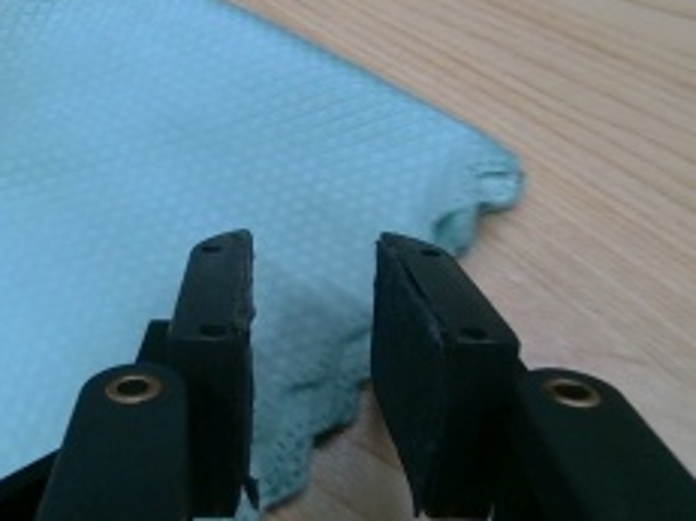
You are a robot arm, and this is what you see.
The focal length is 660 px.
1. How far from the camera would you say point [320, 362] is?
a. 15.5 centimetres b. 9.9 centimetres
b
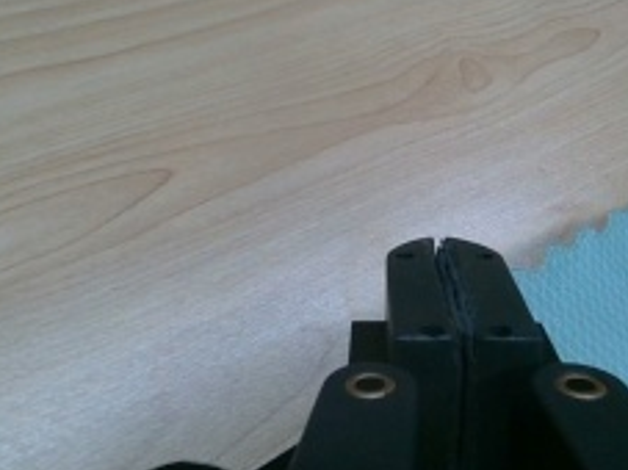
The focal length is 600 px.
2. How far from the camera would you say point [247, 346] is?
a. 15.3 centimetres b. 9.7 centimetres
a
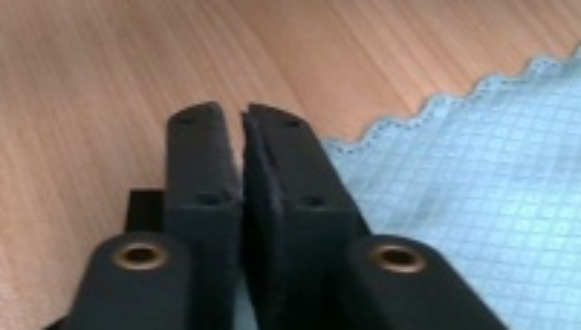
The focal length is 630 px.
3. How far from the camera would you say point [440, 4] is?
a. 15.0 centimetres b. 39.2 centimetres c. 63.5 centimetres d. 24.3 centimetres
a
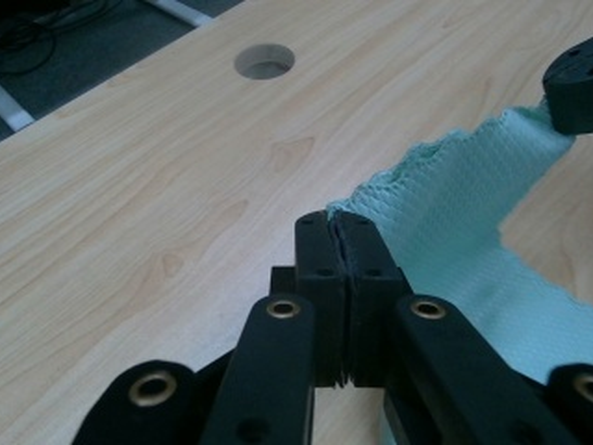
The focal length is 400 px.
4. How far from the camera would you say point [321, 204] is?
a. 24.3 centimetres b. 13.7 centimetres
a
